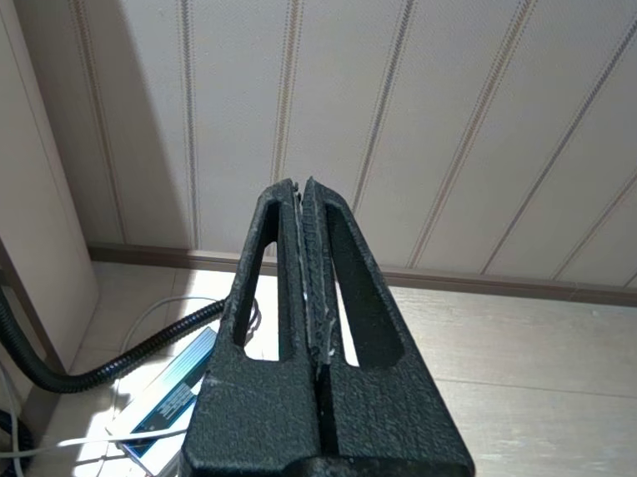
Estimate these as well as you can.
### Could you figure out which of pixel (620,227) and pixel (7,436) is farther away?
pixel (620,227)

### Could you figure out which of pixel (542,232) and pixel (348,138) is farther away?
pixel (542,232)

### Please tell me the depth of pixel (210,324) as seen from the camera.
88.5 cm

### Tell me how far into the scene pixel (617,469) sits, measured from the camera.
81.9 cm

